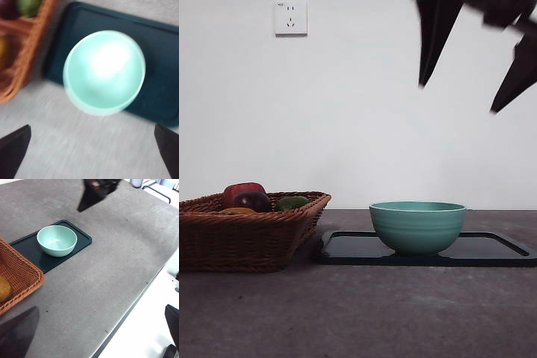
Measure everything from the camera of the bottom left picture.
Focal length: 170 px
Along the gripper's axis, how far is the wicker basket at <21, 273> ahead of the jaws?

Something like 31.9 cm.

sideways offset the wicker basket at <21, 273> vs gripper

About 21.7 cm to the left.

